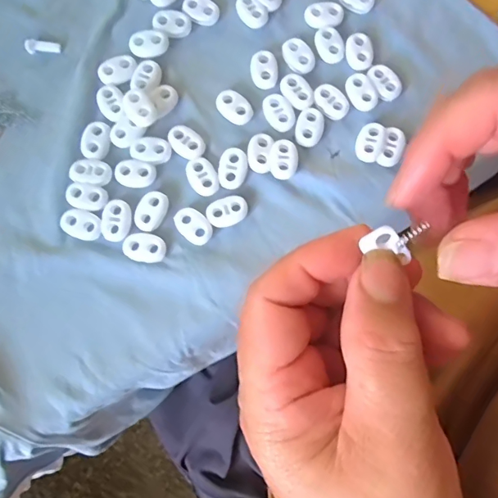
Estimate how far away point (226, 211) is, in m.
0.244
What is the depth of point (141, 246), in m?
0.240
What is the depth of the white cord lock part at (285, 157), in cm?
24.9
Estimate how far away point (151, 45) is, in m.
0.262
